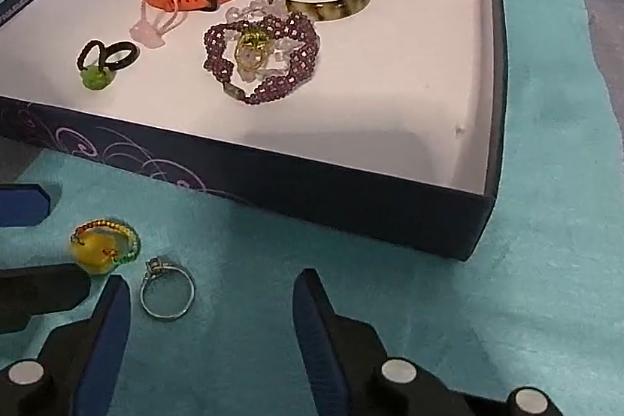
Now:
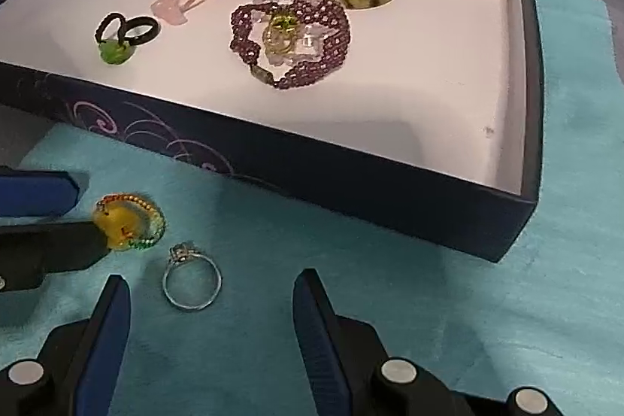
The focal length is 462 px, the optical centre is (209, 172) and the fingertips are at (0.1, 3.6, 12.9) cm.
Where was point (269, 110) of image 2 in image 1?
[240, 125]
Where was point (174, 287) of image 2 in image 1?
[150, 298]
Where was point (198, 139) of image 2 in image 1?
[171, 159]
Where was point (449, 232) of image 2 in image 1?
[413, 233]
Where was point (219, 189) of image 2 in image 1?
[193, 204]
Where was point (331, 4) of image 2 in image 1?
[299, 17]
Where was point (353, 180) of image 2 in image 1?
[318, 189]
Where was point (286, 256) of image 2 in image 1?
[257, 266]
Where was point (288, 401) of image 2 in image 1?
[260, 403]
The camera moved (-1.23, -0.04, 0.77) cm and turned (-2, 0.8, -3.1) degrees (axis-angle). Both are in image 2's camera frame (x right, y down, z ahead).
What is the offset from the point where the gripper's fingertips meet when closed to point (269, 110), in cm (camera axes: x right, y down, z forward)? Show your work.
Same point in image 1: (240, 125)
Lens distortion: small
With the camera's turn undone = (240, 125) rotated by (2, -0.8, 3.1) degrees = (237, 110)
Parallax in x = 237 - 269 = -32 px
Pixels from centre = 237 - 209 = 28 px
Depth = (focal length × move right - pixels from centre × move ahead) / parallax = (462 × (-1.23) - 28 × 0.77) / (-32) = (-568.26 - 21.56) / (-32) = -589.82 / (-32) = 18.4 cm
Right of the camera = (x - centre x) × depth / focal length = (269 - 209) × 18.4 / 462 = 2.4 cm
Down from the camera = (y - centre y) × depth / focal length = (110 - 172) × 18.4 / 462 = -2.5 cm
From the fingertips = (right, down, depth) - fingertips = (2.4, -2.5, 18.4) - (0.1, 3.6, 12.9) = (2.3, -6.1, 5.5) cm
Between the fingers? no
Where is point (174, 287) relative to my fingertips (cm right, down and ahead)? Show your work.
Same point in image 1: (150, 298)
Lens distortion: small
With the camera's turn undone = (150, 298) rotated by (2, -0.8, 3.1) degrees = (138, 278)
Parallax in x = 138 - 174 = -36 px
Pixels from centre = 138 - 209 = -71 px
Depth = (focal length × move right - pixels from centre × move ahead) / parallax = (462 × (-1.23) - (-71) × 0.77) / (-36) = (-568.26 - (-54.67)) / (-36) = -513.59 / (-36) = 14.3 cm
Right of the camera = (x - centre x) × depth / focal length = (174 - 209) × 14.3 / 462 = -1.1 cm
Down from the camera = (y - centre y) × depth / focal length = (287 - 172) × 14.3 / 462 = 3.6 cm
From the fingertips = (right, down, depth) - fingertips = (-1.1, 3.6, 14.3) - (0.1, 3.6, 12.9) = (-1.2, 0.0, 1.4) cm
Between the fingers? maybe
